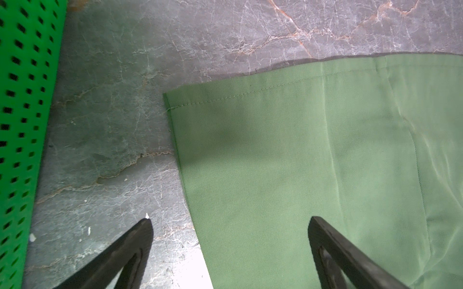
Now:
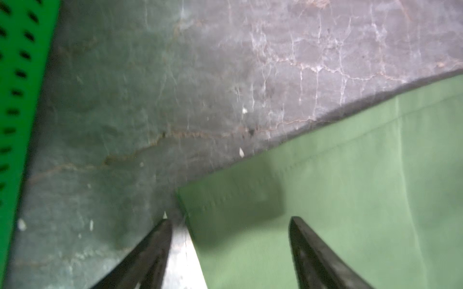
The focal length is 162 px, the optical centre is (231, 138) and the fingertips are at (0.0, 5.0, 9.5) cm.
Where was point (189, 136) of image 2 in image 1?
[160, 154]
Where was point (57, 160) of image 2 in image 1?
[59, 185]
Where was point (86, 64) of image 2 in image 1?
[77, 111]
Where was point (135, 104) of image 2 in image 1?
[117, 136]
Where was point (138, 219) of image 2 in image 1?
[126, 221]
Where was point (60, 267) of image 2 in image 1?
[66, 267]
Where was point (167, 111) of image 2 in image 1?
[143, 138]
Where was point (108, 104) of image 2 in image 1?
[97, 138]
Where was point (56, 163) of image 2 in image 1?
[58, 187]
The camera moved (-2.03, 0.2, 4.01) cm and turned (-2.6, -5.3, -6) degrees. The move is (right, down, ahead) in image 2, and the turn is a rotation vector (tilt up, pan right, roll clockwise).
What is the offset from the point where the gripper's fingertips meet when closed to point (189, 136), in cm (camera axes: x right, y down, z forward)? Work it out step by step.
Same point in image 1: (160, 154)
Lens distortion: small, but non-square pixels can throw off triangulation
Depth: about 9.5 cm
Right of the camera = (x - centre x) * depth / focal length = (189 - 231) * 9.5 / 162 = -2.5 cm
Down from the camera = (y - centre y) * depth / focal length = (136 - 138) * 9.5 / 162 = -0.1 cm
From the fingertips = (right, down, depth) - fingertips = (-2.5, -0.1, 9.5) - (0.0, 5.0, 9.5) = (-2.5, -5.1, 0.0) cm
Between the fingers? no
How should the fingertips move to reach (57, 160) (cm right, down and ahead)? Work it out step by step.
Same point in image 1: (59, 185)
Lens distortion: small
With the camera's turn undone = (59, 185) rotated by (2.6, 5.3, 6) degrees = (86, 158)
Parallax in x = 86 - 57 = 29 px
Pixels from centre = 86 - 231 = -145 px
Depth = (focal length * move right - pixels from centre * move ahead) / parallax = (162 * (-2.03) - (-145) * 4.01) / 29 = (-328.86 - (-581.45)) / 29 = 252.59 / 29 = 8.7 cm
Right of the camera = (x - centre x) * depth / focal length = (57 - 231) * 8.7 / 162 = -9.3 cm
Down from the camera = (y - centre y) * depth / focal length = (160 - 138) * 8.7 / 162 = 1.2 cm
From the fingertips = (right, down, depth) - fingertips = (-9.3, 1.2, 8.7) - (0.0, 5.0, 9.5) = (-9.3, -3.8, -0.8) cm
Between the fingers? no
